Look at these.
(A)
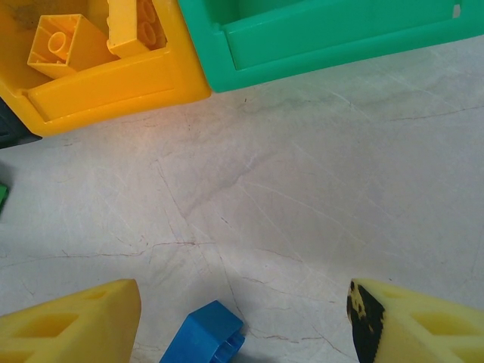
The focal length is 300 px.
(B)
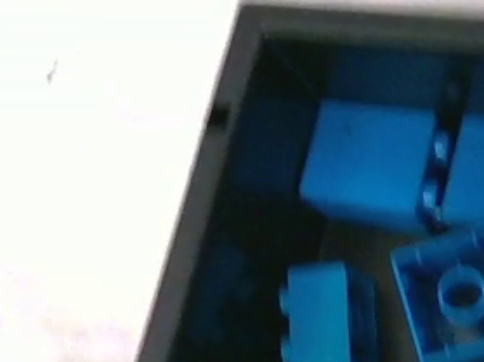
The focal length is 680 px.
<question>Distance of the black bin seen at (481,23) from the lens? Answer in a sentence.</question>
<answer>The black bin seen at (481,23) sits about 6.3in away.</answer>
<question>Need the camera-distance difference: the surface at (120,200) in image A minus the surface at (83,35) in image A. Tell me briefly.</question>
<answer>1.0in, approximately.</answer>
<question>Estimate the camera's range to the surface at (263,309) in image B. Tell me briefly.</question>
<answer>Around 8.3in.</answer>
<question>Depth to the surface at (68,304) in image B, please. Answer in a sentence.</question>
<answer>It's roughly 11.4in from the lens.</answer>
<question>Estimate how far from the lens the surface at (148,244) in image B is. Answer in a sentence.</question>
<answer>It's 11.0in away.</answer>
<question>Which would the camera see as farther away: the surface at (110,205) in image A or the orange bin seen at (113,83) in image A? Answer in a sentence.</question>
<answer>The farther one is the surface at (110,205) in image A.</answer>
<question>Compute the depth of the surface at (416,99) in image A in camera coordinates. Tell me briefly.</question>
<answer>Close to 5.7in.</answer>
